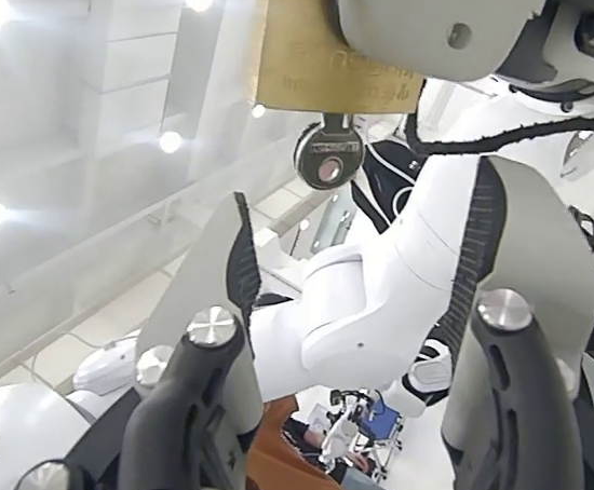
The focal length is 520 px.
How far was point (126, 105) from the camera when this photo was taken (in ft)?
13.689

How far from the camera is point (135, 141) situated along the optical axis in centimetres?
443.0

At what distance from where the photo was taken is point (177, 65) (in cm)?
460.1

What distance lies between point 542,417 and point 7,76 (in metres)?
3.975

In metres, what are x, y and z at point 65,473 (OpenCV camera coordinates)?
(-0.033, 0.032, 0.077)

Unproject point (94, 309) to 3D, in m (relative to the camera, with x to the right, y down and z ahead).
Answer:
(-1.838, 0.590, 4.904)

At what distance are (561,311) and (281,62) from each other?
74mm

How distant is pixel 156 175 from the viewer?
484.4 centimetres

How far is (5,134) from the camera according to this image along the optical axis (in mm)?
3544

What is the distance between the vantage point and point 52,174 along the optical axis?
3.976 m

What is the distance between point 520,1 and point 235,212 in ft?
0.260

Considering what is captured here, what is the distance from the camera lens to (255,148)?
19.086 ft

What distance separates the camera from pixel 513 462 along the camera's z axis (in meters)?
0.069
